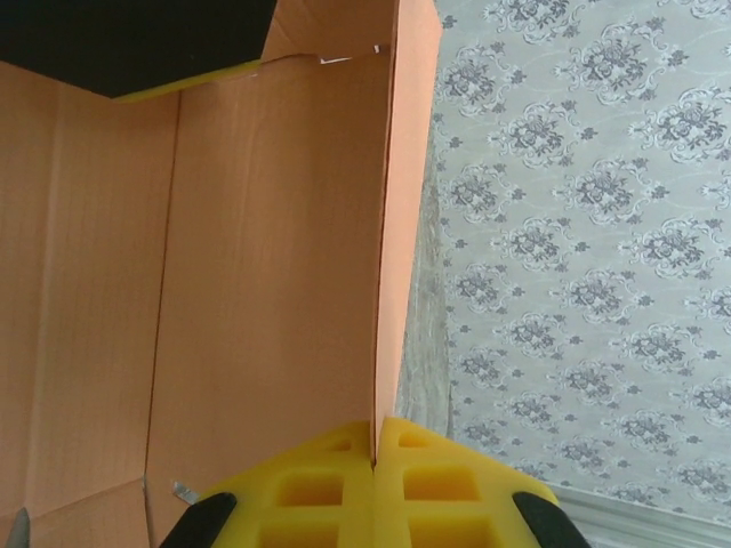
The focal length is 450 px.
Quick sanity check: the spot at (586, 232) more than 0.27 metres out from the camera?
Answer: yes
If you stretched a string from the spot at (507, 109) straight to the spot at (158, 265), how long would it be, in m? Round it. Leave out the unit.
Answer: 0.39
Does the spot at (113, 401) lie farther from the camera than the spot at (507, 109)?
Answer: no
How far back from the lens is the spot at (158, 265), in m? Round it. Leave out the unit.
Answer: 0.17
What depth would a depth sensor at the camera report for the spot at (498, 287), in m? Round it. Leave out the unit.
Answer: 0.53
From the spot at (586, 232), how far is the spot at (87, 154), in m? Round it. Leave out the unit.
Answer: 0.45
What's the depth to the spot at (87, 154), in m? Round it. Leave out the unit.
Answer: 0.14
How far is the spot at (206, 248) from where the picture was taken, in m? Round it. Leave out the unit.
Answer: 0.16
